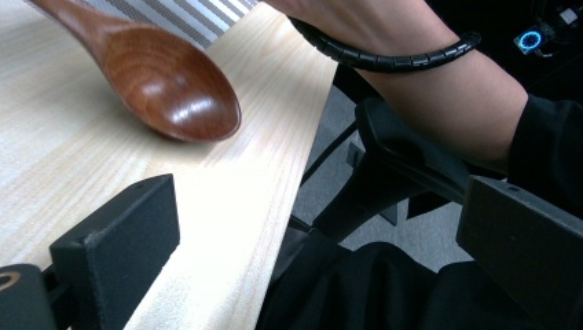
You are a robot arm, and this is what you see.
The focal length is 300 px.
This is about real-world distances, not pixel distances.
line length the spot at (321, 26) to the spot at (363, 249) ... 21.9 cm
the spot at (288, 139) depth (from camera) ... 20.4 cm
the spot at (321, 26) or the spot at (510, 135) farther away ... the spot at (510, 135)
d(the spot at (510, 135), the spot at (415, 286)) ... 15.0 cm
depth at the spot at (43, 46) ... 13.4 cm
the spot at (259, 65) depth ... 22.9 cm
